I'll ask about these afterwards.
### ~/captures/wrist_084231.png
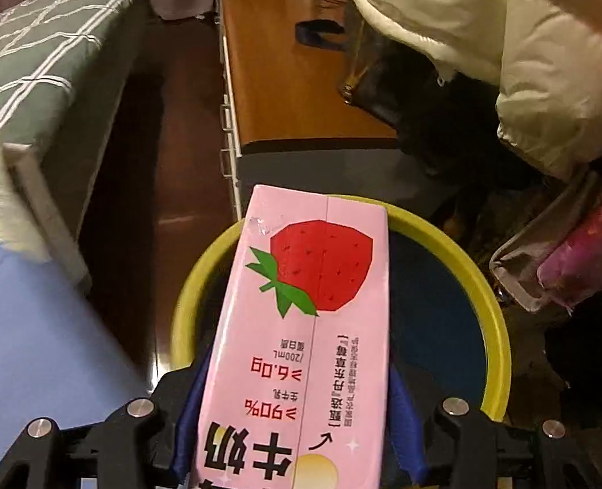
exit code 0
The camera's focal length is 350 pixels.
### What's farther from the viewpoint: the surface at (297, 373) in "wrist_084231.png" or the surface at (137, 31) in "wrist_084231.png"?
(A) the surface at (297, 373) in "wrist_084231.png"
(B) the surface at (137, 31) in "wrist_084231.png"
(B)

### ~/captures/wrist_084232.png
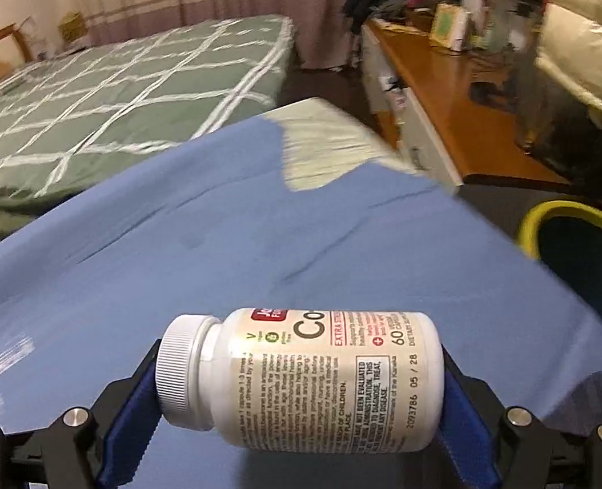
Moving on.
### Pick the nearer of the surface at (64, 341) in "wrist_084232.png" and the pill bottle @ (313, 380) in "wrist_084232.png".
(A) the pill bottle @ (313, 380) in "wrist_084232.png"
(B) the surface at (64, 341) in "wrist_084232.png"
(A)

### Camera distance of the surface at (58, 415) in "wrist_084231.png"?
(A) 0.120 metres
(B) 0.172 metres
(A)

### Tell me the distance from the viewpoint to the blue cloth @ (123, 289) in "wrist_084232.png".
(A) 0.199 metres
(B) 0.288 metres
(A)

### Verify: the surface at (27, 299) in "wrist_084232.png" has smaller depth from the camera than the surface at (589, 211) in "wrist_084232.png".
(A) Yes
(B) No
(A)

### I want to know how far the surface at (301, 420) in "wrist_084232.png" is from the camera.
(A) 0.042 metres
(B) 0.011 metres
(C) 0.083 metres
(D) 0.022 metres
(C)

